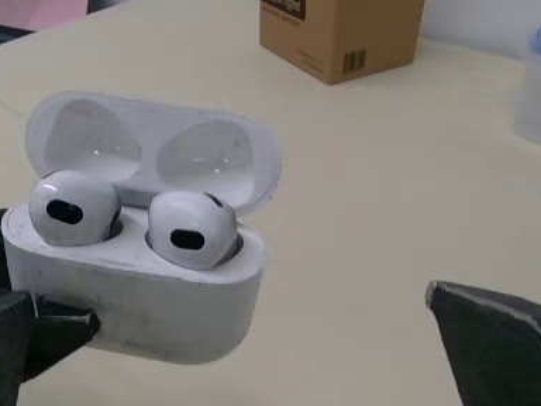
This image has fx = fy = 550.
Question: Teleop here, how wide is the white earbud @ <72, 206> so I can set the jaws?
Answer: Approximately 1.8 centimetres.

Question: how far is it the white earbud @ <72, 206> to the earbud case @ <161, 310>
Answer: Approximately 2.7 centimetres.

